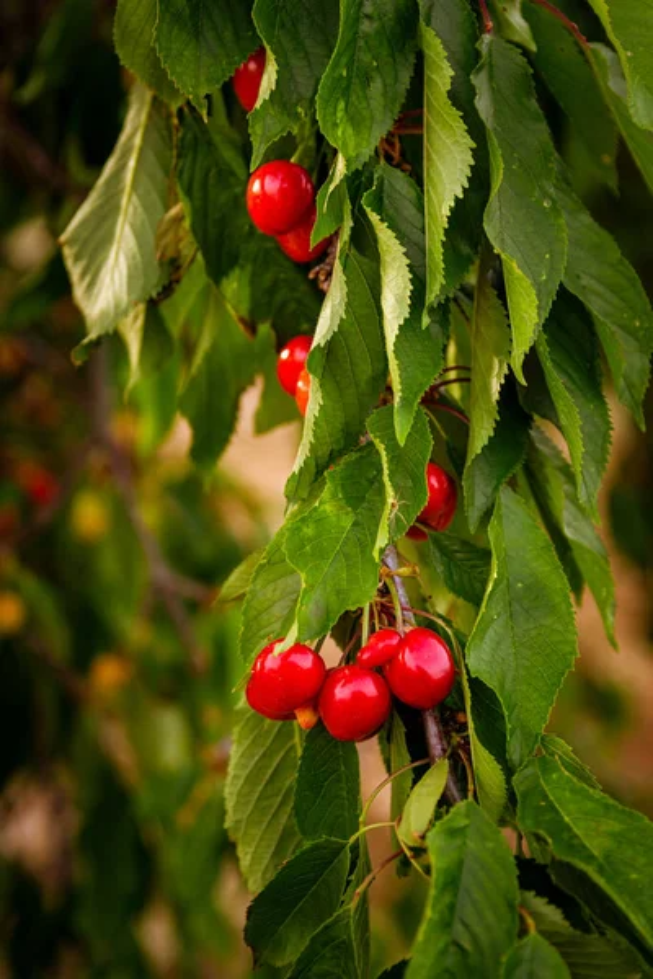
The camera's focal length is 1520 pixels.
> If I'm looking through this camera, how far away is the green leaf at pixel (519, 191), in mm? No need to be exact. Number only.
461
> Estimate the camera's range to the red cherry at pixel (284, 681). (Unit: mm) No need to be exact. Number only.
459
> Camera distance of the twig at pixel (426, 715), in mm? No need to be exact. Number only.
470
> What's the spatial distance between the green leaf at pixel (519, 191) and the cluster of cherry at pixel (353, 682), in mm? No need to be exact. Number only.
156
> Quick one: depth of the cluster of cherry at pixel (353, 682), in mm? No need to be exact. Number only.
454
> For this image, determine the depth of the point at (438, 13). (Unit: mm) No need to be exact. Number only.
467
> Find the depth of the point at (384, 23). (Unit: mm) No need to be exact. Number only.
453
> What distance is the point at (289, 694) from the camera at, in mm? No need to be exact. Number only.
461
